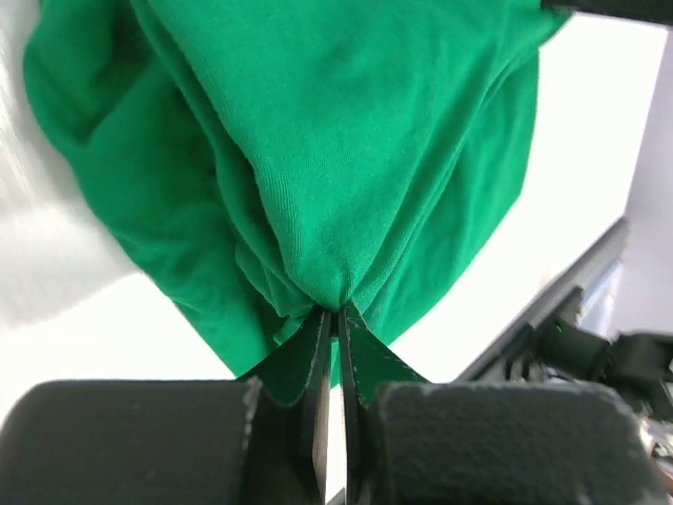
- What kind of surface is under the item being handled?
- It is a smooth white surface, like a tabletop.
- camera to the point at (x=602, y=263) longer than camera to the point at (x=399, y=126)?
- Yes.
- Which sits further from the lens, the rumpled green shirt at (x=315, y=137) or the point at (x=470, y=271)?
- The point at (x=470, y=271) is more distant.
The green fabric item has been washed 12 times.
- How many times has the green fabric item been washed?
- 12 times
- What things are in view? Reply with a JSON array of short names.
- ["green fabric", "black gripper fingers", "white surface", "dark equipment at the right edge"]
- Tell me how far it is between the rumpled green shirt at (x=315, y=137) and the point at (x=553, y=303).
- Estimated: 46.3 centimetres.
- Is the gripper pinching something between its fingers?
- Yes, it is.
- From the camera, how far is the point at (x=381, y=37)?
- About 17.4 centimetres.
